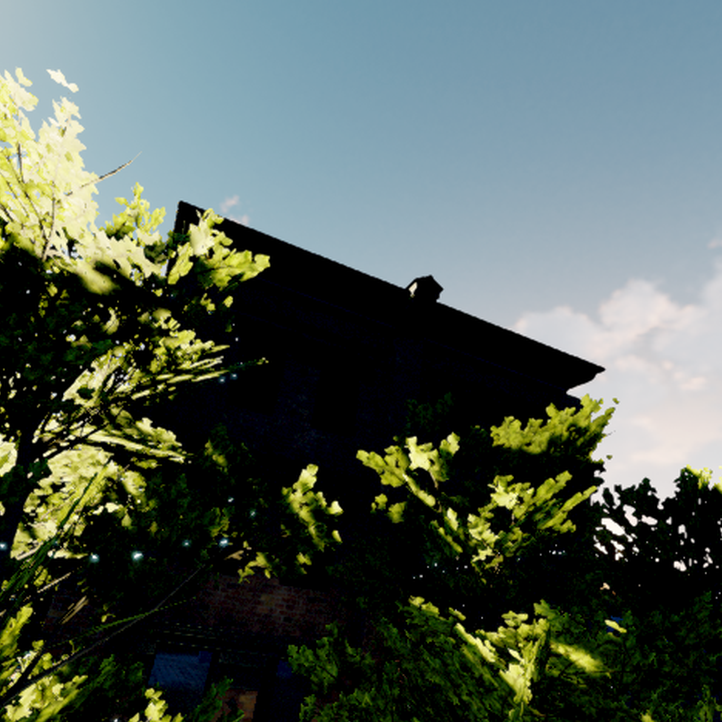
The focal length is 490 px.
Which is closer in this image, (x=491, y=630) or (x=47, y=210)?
(x=47, y=210)

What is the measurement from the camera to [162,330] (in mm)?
5847

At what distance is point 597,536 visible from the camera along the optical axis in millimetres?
9486

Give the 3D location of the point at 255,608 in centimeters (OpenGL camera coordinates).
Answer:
(-186, -434, -875)

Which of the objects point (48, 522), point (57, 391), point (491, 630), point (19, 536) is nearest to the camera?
point (57, 391)

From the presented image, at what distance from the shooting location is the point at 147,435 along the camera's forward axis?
25.3 ft

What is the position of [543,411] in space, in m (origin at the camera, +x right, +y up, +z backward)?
(4.81, -1.31, -13.12)

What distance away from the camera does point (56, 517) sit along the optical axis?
6.24 m

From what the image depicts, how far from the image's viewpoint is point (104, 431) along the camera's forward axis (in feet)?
23.0

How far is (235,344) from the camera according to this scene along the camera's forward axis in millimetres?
10321

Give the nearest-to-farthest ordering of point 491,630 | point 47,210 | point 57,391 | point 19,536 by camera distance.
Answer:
1. point 47,210
2. point 57,391
3. point 19,536
4. point 491,630

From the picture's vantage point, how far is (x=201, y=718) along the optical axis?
4435 mm

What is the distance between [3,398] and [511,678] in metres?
5.40

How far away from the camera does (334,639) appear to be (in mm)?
6812

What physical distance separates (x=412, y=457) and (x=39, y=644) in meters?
4.93

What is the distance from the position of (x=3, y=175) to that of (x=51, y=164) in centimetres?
52

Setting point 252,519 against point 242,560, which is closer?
point 242,560

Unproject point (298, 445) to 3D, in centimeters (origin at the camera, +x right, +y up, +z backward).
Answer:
(-128, -172, -1014)

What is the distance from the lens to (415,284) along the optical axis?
39.2 feet

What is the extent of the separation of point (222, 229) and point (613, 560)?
10.4 meters

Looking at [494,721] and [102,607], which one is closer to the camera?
[102,607]

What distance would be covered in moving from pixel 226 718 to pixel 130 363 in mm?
3956

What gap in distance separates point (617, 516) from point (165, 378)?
888 centimetres
